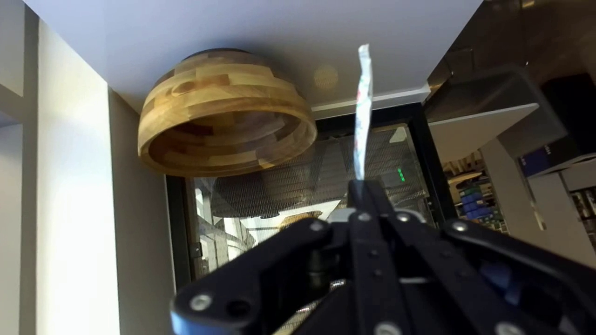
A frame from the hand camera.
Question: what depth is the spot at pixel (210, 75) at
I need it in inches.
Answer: Looks like 18 in.

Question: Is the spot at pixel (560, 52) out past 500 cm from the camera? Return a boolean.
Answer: false

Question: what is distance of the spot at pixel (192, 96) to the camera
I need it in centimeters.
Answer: I'd say 45 cm.

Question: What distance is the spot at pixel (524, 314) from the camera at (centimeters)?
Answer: About 7 cm.

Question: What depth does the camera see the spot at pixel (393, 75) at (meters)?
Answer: Maybe 0.74 m.

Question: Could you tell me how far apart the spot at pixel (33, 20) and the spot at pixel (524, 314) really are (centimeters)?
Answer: Estimated: 75 cm.

